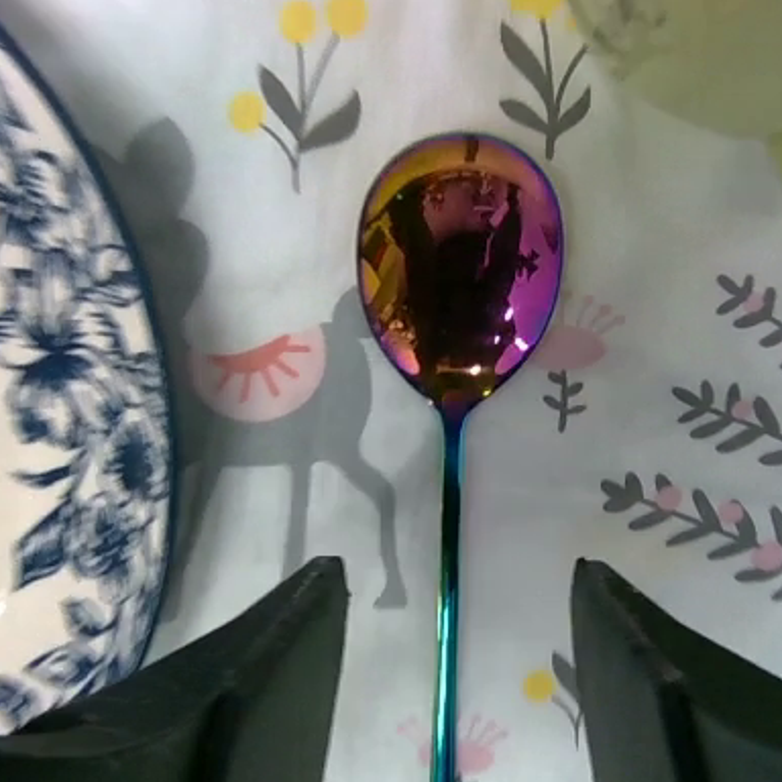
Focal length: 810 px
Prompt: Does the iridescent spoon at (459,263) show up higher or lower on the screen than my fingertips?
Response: Higher

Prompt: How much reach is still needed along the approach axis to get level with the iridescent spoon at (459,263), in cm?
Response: Around 4.6 centimeters

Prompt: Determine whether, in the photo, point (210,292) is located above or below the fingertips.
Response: Above

